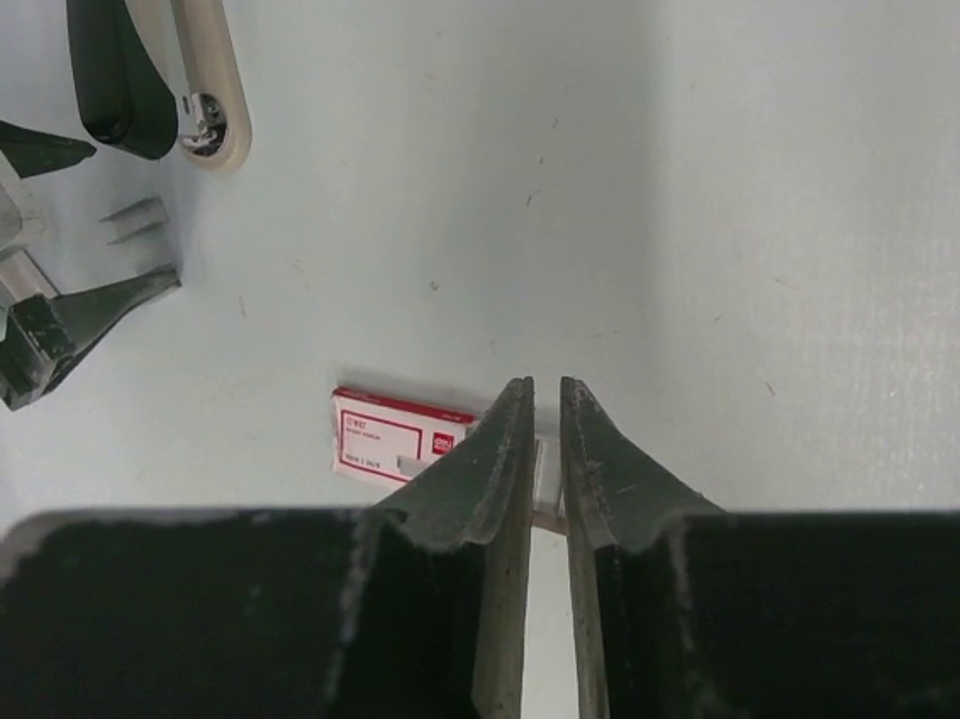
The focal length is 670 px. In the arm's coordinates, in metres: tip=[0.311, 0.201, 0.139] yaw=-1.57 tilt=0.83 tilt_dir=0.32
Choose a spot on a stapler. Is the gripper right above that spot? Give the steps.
Stapler: at (119, 22)
Spot straight below the gripper: (647, 327)
Gap right in the image ≈ -0.192 m
Gap up in the image ≈ 0.119 m
Image right, in the arm's axes = (cos(yaw), sin(yaw)) = (cos(-1.57), sin(-1.57)) = (0.001, -1.000)
Image up, in the arm's axes = (-sin(yaw), cos(yaw)) = (1.000, 0.001)
Move = gap right · image right + gap up · image up = -0.192 · (0.001, -1.000) + 0.119 · (1.000, 0.001) = (0.119, 0.192) m
Target = tip + move = (0.311, 0.201) + (0.119, 0.192) = (0.430, 0.393) m
Distance to move = √(0.119² + 0.192²) = 0.226 m
Lined up (within 0.02 m)? 0.226 ≥ 0.02, so no
